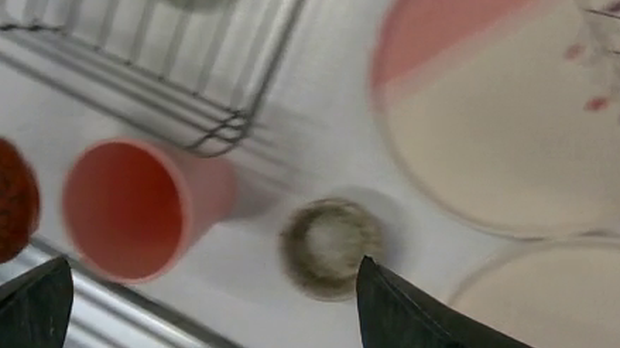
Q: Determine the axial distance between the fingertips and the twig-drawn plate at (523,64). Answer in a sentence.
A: The forward distance from the fingertips along the tool axis to the twig-drawn plate at (523,64) is 22.2 centimeters.
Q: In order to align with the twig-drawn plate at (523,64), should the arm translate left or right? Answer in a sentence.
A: In the photo, the twig-drawn plate at (523,64) is found to the right of the gripper.
